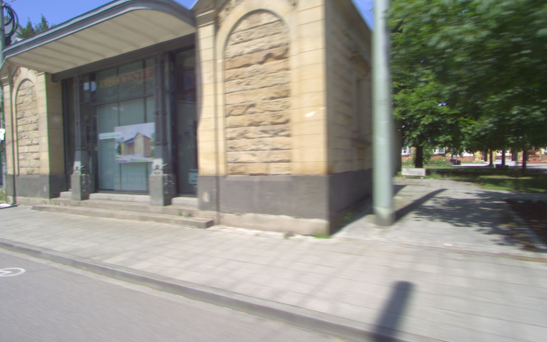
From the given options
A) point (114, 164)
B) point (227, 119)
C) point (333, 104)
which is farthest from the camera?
point (114, 164)

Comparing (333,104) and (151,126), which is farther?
(151,126)

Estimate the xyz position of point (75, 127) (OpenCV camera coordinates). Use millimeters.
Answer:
(-6664, -1411, 10593)

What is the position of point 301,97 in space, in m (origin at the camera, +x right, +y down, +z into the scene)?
(0.51, -1.27, 5.87)

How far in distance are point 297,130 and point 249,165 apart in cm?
124

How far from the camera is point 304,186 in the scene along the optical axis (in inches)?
231

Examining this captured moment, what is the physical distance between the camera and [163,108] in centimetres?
780

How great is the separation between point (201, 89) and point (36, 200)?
7.70m

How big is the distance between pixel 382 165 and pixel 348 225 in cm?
128

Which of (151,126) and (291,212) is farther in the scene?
(151,126)

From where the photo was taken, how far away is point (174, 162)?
8.23m

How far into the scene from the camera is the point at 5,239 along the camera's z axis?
20.2 feet

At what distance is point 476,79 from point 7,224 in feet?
34.4

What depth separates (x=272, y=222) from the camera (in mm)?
6258

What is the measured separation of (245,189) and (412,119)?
14480 mm

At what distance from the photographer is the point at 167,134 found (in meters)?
7.95

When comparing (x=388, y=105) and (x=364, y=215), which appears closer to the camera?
(x=388, y=105)

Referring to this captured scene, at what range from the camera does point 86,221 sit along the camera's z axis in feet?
25.2

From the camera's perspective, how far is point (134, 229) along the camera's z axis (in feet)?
22.1

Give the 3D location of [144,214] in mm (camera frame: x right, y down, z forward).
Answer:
(-3091, 990, 7624)

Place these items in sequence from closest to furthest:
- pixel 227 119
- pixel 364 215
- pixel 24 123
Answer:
pixel 227 119, pixel 364 215, pixel 24 123

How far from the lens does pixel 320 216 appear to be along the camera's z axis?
5734 mm

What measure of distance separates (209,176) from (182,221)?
109 cm
